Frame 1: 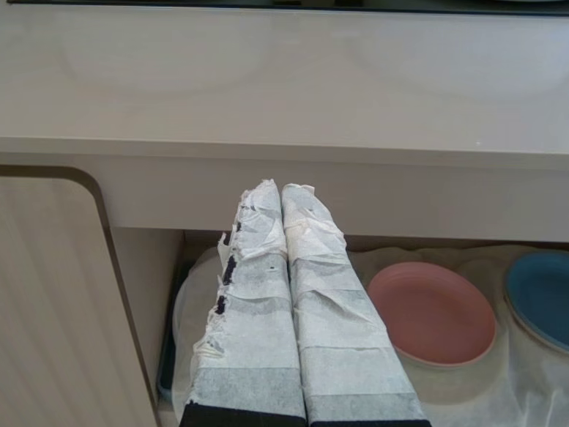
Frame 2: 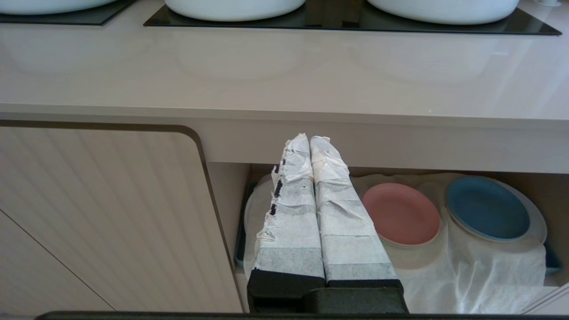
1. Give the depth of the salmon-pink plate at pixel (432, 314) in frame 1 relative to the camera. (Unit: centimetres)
76.6 centimeters
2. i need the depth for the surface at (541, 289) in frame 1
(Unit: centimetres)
79.7 centimeters
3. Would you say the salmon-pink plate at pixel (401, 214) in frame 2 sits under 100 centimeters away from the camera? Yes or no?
yes
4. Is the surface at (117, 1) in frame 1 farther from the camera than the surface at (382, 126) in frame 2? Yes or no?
yes
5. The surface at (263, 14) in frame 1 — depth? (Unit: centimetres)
54.0 centimeters
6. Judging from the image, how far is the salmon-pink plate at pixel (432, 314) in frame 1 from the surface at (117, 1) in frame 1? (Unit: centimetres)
62.7 centimeters
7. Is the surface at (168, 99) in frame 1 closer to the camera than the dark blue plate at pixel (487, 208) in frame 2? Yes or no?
yes
